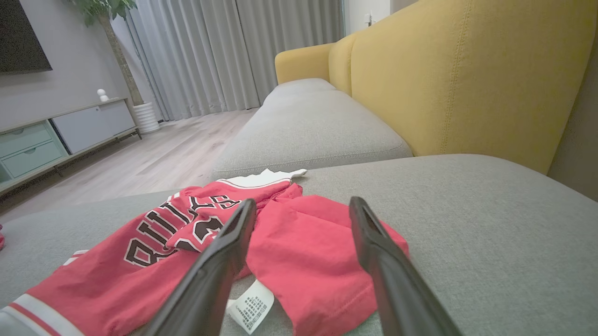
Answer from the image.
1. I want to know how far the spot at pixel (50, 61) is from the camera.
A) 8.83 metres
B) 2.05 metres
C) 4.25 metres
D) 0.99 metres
B) 2.05 metres
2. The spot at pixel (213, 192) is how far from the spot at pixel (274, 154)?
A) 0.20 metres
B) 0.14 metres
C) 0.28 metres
C) 0.28 metres
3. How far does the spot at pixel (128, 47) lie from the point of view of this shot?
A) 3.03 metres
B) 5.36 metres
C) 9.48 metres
A) 3.03 metres
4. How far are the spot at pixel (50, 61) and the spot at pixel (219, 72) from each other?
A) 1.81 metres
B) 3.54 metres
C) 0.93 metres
A) 1.81 metres
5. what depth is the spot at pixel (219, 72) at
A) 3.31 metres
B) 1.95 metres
A) 3.31 metres
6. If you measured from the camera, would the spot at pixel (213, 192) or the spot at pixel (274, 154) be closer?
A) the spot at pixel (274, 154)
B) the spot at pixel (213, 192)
B) the spot at pixel (213, 192)
